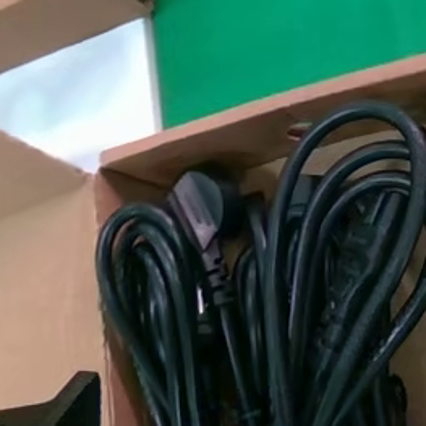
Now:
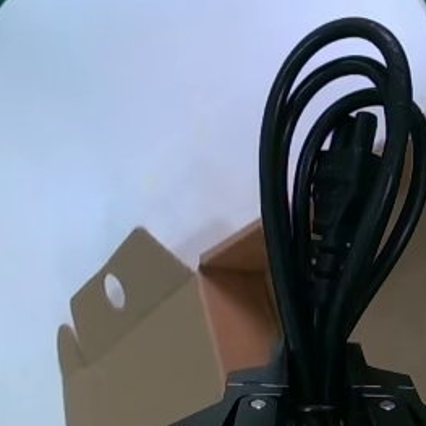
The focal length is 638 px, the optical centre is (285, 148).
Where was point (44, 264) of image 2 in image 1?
out of view
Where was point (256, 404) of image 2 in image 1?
on the gripper
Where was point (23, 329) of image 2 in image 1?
out of view
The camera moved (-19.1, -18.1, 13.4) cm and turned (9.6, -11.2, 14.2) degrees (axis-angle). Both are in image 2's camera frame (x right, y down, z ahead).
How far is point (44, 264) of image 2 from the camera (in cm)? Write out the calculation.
In image 1: out of view, so can't triangulate
Estimated depth ≈ 50.5 cm
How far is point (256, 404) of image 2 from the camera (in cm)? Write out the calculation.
In image 1: it moves with the camera, so can't triangulate
Estimated depth ≈ 12.7 cm
